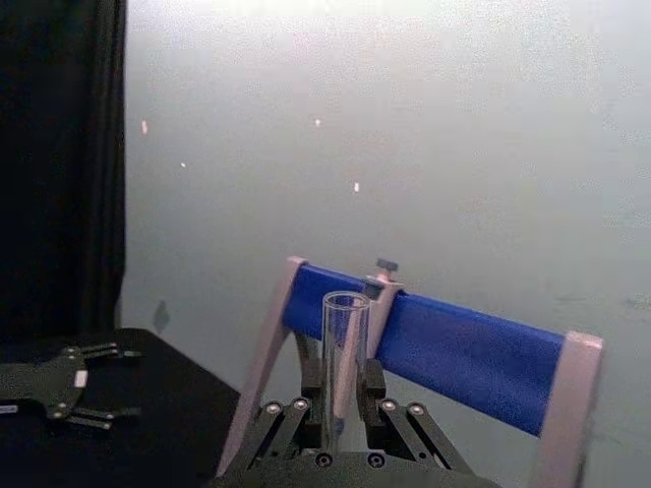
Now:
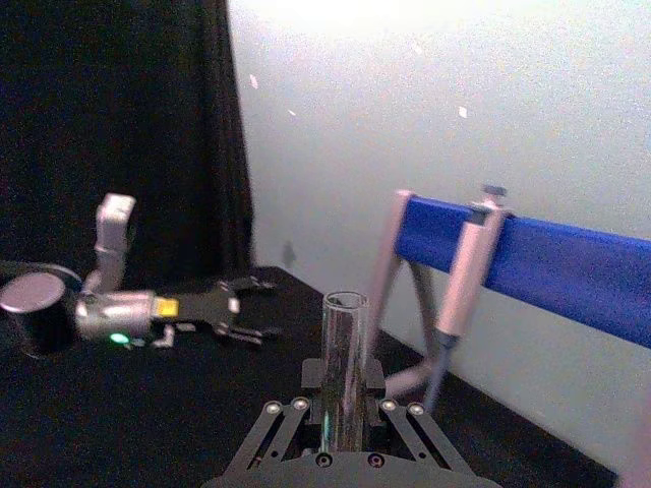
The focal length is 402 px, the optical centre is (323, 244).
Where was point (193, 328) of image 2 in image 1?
[14, 410]
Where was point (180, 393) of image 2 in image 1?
out of view
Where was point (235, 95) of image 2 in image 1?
[119, 139]
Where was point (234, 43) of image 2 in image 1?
[125, 86]
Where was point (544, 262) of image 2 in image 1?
[434, 341]
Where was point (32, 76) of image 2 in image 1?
out of view
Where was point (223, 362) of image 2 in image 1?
[55, 456]
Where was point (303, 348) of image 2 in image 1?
[167, 432]
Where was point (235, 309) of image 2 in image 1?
[81, 384]
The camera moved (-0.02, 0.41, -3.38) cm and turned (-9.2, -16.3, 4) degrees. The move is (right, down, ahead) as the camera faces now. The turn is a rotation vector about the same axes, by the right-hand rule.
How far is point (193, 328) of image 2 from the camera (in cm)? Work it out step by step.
Same point in image 1: (14, 410)
Lens distortion: small
With the camera's turn undone = (14, 410) rotated by (9.2, 16.3, -4) degrees = (184, 334)
Disparity in x = 184 − 193 = -9 px, too small to triangulate
Depth by eye ≈ 46.8 cm
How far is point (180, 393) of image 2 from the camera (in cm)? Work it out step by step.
Same point in image 1: out of view, so can't triangulate
Depth by eye ≈ 53.5 cm
